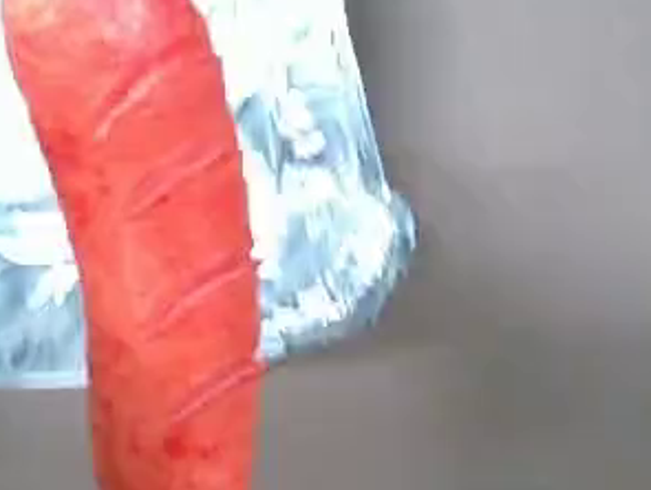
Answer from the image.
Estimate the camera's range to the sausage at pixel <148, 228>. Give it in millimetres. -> 111 mm.
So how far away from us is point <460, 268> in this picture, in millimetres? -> 267 mm.
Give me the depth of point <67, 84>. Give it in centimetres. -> 10.5 cm.
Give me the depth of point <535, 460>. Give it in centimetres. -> 27.3 cm.
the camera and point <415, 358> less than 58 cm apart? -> Yes.
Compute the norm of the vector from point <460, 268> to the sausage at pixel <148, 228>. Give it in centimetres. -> 16.8 cm.
